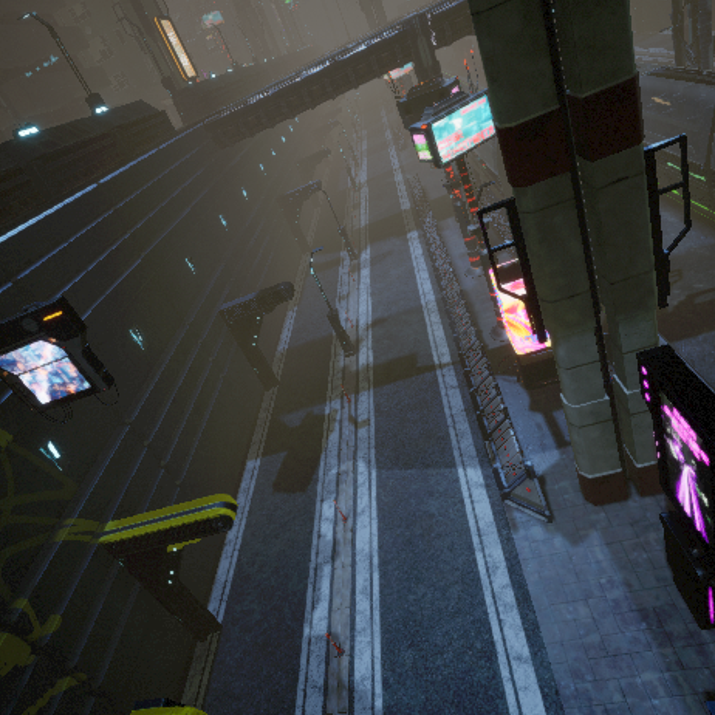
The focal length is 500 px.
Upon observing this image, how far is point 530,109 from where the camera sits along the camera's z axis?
8.32 metres

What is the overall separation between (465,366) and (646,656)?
10.7 meters

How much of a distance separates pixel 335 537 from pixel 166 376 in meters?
7.91

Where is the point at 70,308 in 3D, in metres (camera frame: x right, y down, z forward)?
(-5.87, -1.01, 9.74)

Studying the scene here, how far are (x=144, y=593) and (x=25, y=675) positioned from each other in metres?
3.66

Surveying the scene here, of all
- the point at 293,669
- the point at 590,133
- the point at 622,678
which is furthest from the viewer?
the point at 293,669

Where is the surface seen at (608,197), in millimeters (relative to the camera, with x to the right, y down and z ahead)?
(4523, -2922, 9141)

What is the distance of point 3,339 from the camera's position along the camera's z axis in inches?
390

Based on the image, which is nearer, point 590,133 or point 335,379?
point 590,133

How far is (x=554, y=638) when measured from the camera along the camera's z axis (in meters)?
11.6

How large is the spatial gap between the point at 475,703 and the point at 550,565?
12.1 feet

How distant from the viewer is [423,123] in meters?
16.3

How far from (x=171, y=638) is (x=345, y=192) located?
44289mm

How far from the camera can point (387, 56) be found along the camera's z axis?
25.6 meters

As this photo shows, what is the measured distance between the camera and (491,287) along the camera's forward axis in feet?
65.8

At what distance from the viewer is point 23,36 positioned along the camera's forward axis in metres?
30.8

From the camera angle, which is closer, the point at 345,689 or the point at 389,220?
the point at 345,689

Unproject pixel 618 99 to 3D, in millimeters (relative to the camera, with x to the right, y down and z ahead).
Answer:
(4242, -4236, 8215)

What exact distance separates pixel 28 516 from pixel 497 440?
1309 centimetres

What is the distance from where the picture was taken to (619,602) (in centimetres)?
1176

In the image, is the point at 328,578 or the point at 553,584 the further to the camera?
the point at 328,578

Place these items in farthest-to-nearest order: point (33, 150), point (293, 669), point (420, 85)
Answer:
point (420, 85) → point (33, 150) → point (293, 669)

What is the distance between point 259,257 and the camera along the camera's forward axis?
97.8ft
